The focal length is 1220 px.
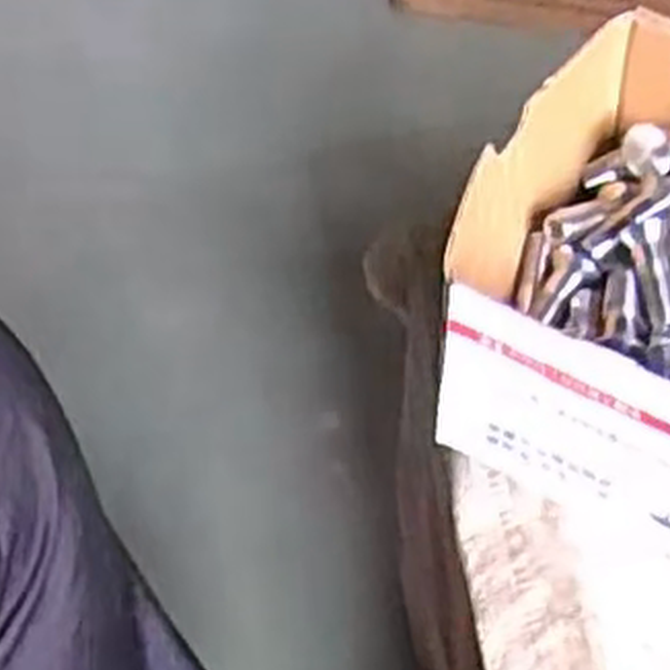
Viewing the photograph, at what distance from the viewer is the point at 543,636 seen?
37.4cm

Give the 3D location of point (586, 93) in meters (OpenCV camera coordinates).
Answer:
(0.089, -0.085, 0.429)

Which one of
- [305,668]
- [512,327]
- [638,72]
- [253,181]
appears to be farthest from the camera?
[253,181]

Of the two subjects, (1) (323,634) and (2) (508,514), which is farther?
(1) (323,634)

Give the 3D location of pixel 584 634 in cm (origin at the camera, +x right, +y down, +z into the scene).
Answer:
(7.6, 9.1, 36.7)

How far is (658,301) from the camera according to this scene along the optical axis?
15.46 inches

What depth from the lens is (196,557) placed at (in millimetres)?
808

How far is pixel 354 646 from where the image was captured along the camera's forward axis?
2.376 feet

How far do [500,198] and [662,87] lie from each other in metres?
0.082

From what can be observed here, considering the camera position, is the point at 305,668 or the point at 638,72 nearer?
the point at 638,72

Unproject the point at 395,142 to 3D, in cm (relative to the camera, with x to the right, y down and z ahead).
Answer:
(4.8, -15.1, 96.8)

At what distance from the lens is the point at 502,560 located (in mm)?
394

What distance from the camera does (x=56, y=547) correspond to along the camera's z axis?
357 mm

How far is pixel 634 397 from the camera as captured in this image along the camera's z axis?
13.25 inches

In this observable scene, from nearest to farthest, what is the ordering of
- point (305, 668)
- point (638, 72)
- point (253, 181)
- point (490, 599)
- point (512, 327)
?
1. point (512, 327)
2. point (490, 599)
3. point (638, 72)
4. point (305, 668)
5. point (253, 181)

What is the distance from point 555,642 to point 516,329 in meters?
0.101

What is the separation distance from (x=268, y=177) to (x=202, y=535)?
12.82 inches

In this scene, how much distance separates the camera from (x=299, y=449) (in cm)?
81.9

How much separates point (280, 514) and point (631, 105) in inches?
17.42

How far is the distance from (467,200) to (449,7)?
2.346 ft

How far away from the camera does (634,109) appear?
1.448 ft

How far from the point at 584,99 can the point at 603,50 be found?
0.058ft
